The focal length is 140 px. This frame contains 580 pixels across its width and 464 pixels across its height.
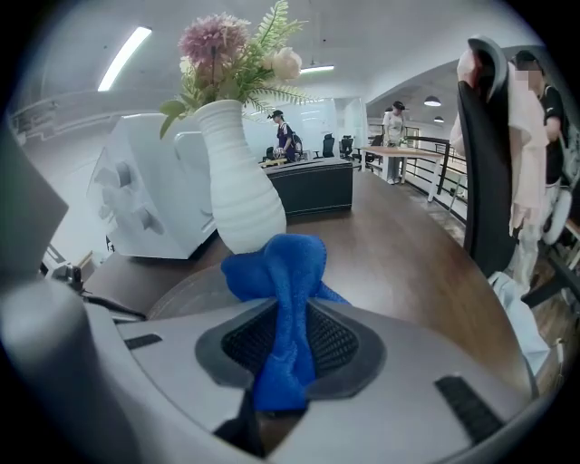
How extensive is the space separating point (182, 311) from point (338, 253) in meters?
0.22

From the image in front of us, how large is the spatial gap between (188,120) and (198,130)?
3.0 cm

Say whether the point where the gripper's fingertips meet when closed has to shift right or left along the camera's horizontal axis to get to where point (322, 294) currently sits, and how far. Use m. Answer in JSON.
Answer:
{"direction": "right", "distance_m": 0.033}

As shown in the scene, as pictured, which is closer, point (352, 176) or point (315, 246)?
point (315, 246)

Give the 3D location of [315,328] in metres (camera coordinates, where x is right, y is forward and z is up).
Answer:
(0.017, 0.088, -0.073)

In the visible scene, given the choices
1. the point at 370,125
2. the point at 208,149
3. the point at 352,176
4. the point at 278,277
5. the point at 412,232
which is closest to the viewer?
the point at 278,277

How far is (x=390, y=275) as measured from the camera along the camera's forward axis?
5.34 inches

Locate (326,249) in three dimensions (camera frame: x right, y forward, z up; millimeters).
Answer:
(49, 191, -27)

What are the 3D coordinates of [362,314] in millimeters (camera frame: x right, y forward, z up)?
(44, 73, -52)

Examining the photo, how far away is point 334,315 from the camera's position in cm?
7.5

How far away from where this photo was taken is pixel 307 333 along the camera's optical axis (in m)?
0.10

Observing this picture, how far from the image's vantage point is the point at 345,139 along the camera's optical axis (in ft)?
12.20

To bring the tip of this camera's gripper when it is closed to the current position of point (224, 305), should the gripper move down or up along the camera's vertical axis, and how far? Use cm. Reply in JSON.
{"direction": "down", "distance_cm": 3.7}

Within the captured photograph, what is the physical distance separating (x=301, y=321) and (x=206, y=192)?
27.7 centimetres

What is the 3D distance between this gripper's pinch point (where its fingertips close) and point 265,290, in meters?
0.02

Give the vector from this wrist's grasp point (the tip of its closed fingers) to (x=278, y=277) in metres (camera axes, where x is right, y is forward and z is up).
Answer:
(-0.004, 0.004, 0.014)

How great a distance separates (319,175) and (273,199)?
0.400ft

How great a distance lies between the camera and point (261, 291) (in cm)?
11.7

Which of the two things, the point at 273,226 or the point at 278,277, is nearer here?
the point at 278,277

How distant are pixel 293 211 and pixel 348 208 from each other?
118 mm

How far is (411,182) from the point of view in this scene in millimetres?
2278

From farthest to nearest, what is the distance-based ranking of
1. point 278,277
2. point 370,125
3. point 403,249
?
point 370,125 → point 403,249 → point 278,277

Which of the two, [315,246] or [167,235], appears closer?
[315,246]

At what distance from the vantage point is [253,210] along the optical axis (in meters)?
0.15

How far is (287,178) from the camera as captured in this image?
0.25 metres

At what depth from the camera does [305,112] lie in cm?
335.7

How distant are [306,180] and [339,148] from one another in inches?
181.06
